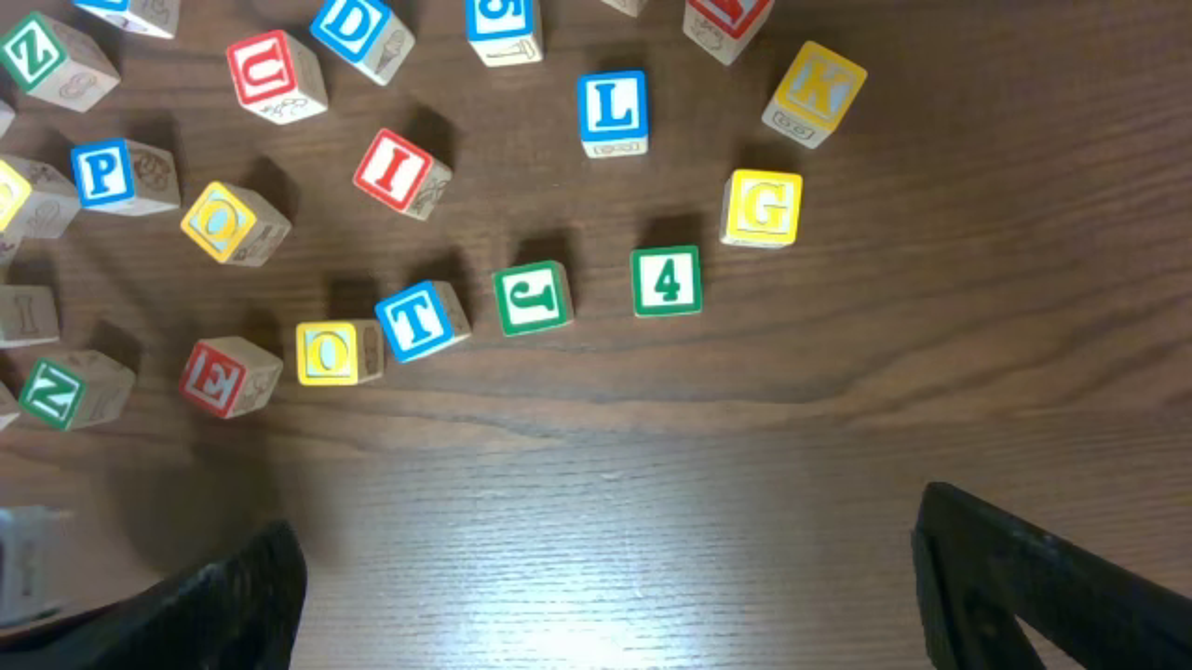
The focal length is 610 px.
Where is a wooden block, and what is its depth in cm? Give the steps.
Pixel: (270, 58)
Edge pixels: (238, 91), (317, 65)
Apparent size = √((317 − 238)² + (91 − 65)²) = 83 px
True size ≈ 3.9 cm
Distance from the camera = focal length × true size ÷ apparent size = 610 × 3.9 ÷ 83 = 28.7 cm
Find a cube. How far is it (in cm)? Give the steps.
Pixel: (233, 371)
Edge pixels: (212, 411), (247, 341)
Apparent size = √((247 − 212)² + (411 − 341)²) = 78 px
True size ≈ 3.8 cm
Distance from the camera = focal length × true size ÷ apparent size = 610 × 3.8 ÷ 78 = 29.7 cm
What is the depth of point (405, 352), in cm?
28.3
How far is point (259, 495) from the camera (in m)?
0.326
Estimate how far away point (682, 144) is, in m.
0.297
